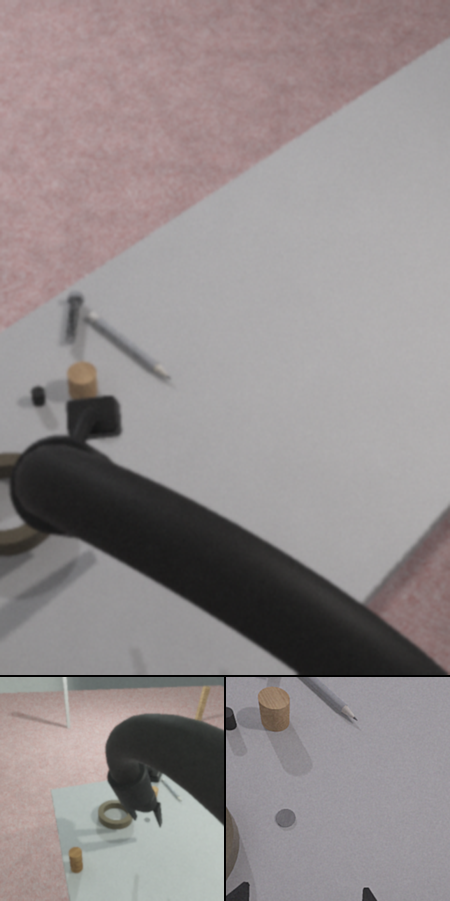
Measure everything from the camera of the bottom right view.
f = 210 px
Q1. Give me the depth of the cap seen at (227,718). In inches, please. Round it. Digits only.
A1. 9

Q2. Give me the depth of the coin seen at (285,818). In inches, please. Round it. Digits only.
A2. 8

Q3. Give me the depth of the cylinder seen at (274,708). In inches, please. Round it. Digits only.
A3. 9

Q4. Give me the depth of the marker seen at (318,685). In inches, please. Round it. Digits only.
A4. 11

